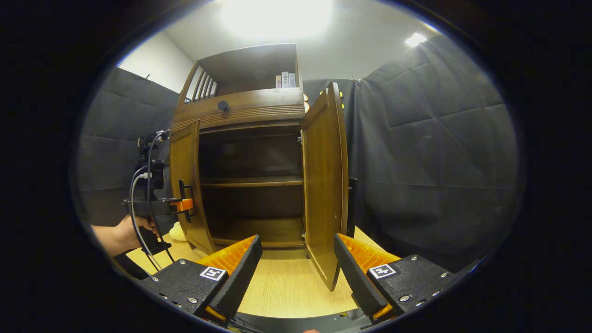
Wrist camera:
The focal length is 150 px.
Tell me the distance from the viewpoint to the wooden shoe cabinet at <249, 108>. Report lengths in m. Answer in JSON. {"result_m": 0.455}
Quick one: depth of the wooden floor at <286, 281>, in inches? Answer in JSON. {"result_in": 14.1}
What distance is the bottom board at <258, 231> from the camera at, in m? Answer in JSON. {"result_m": 0.625}
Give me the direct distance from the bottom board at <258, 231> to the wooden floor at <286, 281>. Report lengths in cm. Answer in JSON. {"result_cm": 31.9}
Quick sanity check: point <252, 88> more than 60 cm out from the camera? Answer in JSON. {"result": true}
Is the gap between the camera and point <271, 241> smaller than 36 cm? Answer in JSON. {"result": false}
